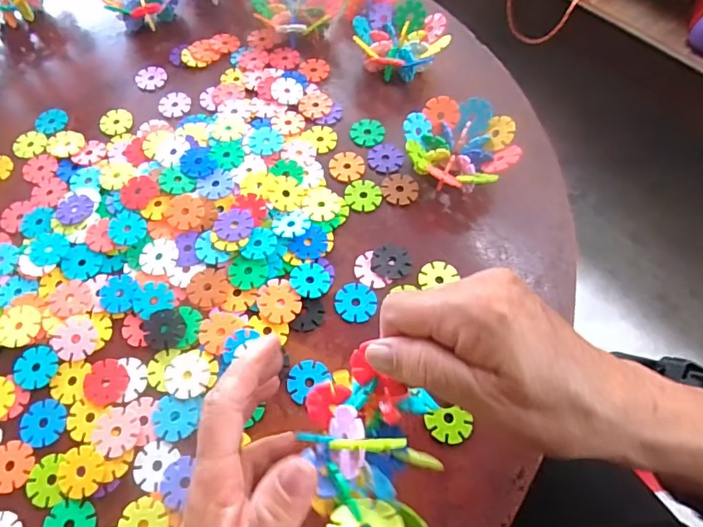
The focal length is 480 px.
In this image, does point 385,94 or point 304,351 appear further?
point 385,94

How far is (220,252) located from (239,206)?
45mm

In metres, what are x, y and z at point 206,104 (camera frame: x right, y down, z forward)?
(-0.144, -0.156, 0.458)

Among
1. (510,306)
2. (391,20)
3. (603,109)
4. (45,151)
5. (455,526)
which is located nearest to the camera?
(510,306)

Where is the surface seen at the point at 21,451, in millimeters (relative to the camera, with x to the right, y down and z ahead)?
(-228, 130, 314)

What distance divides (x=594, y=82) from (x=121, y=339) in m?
0.927

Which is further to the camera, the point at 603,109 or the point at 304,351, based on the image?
the point at 603,109

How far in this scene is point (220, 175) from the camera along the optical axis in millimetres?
410

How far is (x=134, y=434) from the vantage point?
321 mm

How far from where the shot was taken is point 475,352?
199 millimetres

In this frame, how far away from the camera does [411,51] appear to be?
0.461 metres

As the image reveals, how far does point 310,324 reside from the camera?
1.200 feet

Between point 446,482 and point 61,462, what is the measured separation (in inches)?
10.05

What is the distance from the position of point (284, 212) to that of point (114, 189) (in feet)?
0.500

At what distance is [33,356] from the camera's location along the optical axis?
13.28 inches

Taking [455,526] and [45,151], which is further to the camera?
[45,151]

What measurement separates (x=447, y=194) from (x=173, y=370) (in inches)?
10.51

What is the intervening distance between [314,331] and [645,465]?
8.58 inches

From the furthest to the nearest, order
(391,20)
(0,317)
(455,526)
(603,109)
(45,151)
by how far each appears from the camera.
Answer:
1. (603,109)
2. (391,20)
3. (45,151)
4. (0,317)
5. (455,526)

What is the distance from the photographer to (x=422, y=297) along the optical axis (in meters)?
0.214

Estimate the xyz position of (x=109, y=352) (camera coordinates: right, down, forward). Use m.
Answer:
(-0.184, 0.067, 0.350)

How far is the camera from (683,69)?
0.803 meters

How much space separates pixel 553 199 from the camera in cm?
42.9
